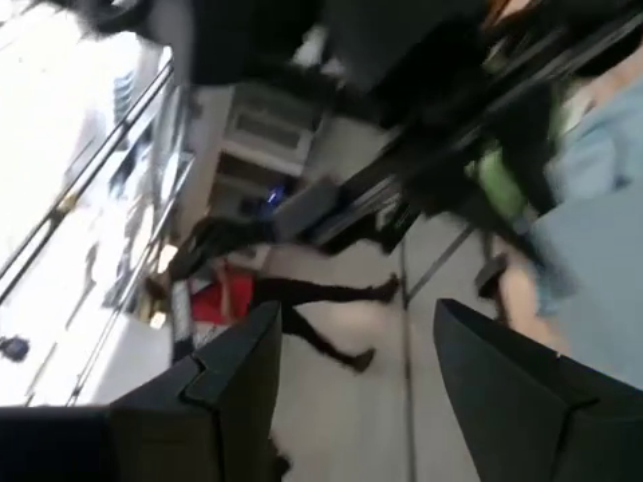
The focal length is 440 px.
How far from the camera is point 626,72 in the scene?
43.5 cm

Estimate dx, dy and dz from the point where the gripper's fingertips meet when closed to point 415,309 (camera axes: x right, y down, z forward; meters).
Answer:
(0.568, 0.404, 2.555)

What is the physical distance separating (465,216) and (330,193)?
0.218 ft

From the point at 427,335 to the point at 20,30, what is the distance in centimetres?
320.4

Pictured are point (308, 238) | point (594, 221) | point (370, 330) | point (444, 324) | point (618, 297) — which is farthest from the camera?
point (370, 330)

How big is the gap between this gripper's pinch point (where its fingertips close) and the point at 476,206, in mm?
113

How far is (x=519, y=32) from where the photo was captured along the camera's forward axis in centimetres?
18.5

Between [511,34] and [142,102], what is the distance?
439.1 cm

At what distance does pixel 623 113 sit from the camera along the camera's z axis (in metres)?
0.423

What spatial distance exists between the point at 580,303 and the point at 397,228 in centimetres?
49.3

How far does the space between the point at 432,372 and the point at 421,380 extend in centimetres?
11.0

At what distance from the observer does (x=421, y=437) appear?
7.100 ft

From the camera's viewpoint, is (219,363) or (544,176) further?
(544,176)

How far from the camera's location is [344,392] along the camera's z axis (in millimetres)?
3336

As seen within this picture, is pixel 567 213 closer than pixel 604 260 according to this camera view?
No

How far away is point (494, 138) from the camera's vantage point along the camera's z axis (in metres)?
0.186

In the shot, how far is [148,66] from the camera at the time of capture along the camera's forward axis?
13.922 feet

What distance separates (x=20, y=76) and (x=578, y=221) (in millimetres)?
3450

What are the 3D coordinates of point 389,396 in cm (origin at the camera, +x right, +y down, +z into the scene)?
(40.8, 94.7, 262.3)

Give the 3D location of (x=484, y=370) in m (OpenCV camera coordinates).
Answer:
(0.030, 0.024, 0.081)

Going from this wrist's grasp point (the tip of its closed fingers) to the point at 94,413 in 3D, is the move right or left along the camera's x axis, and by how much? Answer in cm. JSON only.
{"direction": "left", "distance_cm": 2.8}

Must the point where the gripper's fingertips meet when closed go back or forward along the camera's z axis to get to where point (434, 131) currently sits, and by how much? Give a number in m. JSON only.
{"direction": "forward", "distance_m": 0.079}

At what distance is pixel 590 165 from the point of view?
44.7 centimetres

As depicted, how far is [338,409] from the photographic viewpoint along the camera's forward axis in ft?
10.983

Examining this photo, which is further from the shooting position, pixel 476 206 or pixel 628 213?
pixel 628 213

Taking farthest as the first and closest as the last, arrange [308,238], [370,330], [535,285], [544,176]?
[370,330], [535,285], [308,238], [544,176]

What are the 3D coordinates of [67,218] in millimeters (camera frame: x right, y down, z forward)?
(-1800, -156, 3034)
